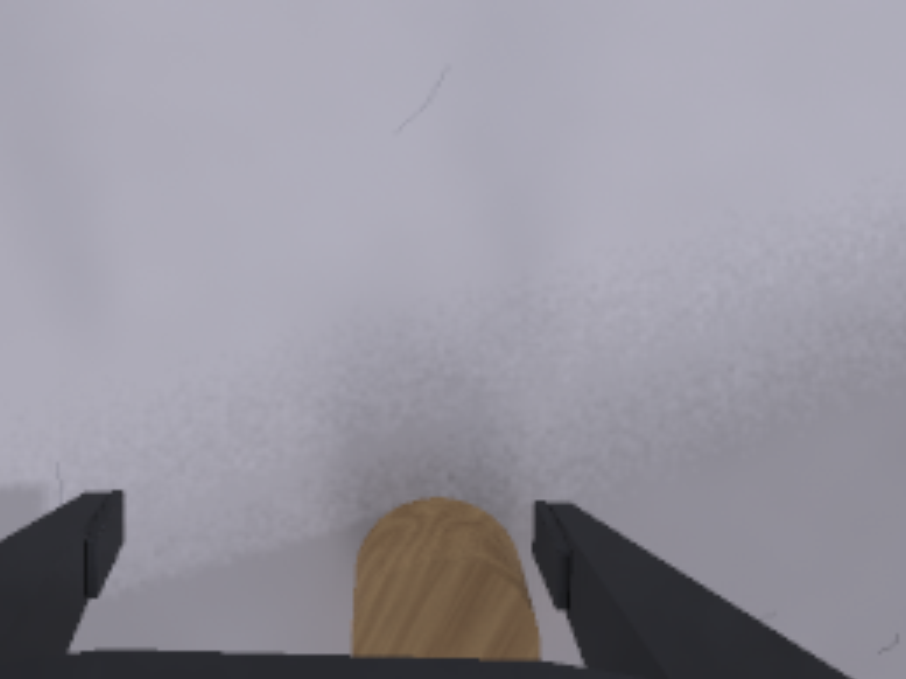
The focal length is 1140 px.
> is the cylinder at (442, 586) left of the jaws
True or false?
false
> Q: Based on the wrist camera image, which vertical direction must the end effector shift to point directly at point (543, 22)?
up
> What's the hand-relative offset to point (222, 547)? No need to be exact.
2 cm to the left, 1 cm down, 2 cm forward
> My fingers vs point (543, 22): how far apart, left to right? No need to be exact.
3 cm to the right
